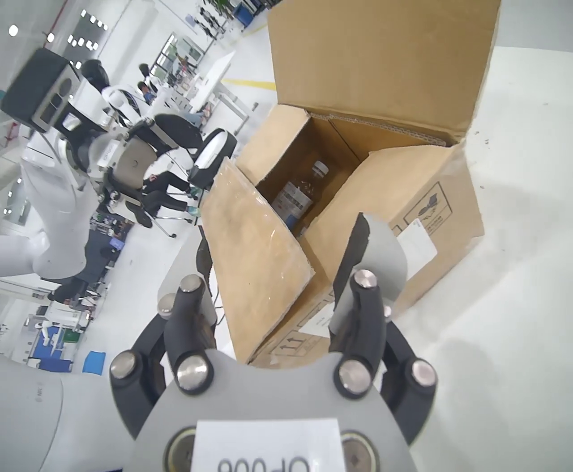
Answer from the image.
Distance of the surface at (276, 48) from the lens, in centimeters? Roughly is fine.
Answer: 28
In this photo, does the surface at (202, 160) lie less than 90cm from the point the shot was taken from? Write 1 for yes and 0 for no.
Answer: 0
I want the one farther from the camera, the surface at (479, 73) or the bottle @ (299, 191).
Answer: bottle @ (299, 191)
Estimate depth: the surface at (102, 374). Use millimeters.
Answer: 2795
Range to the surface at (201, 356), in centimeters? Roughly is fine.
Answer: 6
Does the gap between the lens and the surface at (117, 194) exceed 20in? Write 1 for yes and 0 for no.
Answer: 0
